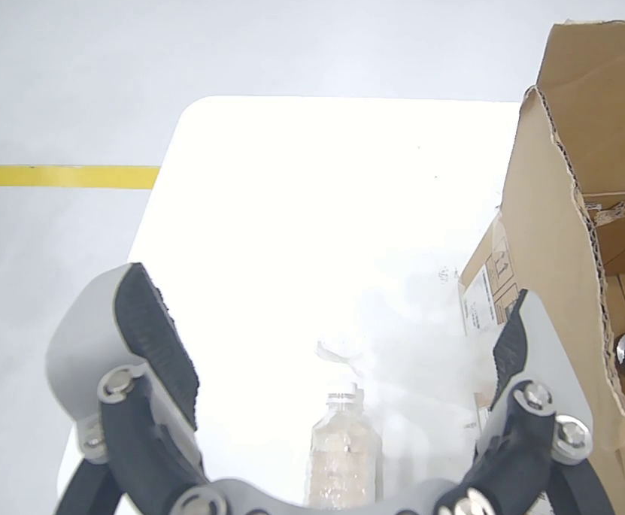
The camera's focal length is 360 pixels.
Input: Which object, point (524, 1) or point (162, 195), has more distance to the camera?
Output: point (524, 1)
Input: In this picture, how far from the camera is point (614, 152)? [centimeters] A rough figure will do. Spell it out.
Output: twenty-four centimetres
Input: Compare the depth of point (93, 51) and point (484, 213). Which is farther?
Output: point (93, 51)
Input: What's the range from the camera to point (201, 250)? [centimeters] A rough figure will do. Spell it out.
Output: forty-six centimetres
Input: Point (484, 213) from point (524, 1), distance? [centimeters] A rough figure will do. Spell it out.
Output: one hundred seventy-three centimetres
Input: What's the camera depth reading for point (283, 313)? [centimeters] A rough figure will do. Spell it out.
Output: forty-two centimetres
